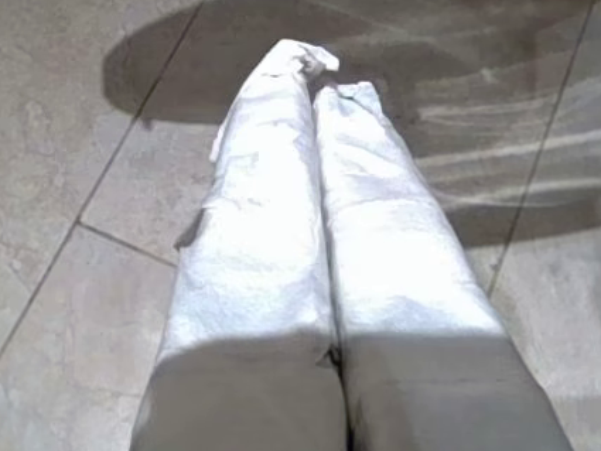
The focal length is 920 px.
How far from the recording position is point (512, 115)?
2.730ft

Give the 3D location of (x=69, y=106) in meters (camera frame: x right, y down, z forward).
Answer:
(-0.211, -0.108, 0.820)

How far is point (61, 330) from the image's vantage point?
0.745 m

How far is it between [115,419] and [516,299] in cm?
33.5

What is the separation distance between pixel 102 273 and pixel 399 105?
303 millimetres

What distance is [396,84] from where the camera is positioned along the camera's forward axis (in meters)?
0.842

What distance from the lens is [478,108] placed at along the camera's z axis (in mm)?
833

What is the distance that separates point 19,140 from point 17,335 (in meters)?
0.179

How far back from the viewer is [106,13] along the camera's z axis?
0.860m

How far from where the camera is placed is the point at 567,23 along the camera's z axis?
868mm

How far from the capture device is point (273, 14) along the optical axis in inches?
33.97

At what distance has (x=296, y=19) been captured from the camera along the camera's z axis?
86.3 cm

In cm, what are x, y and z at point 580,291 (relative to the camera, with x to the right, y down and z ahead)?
(22.5, 5.2, 77.3)

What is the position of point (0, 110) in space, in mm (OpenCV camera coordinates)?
(-275, -105, 817)

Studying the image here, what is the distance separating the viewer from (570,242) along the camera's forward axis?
0.790 metres
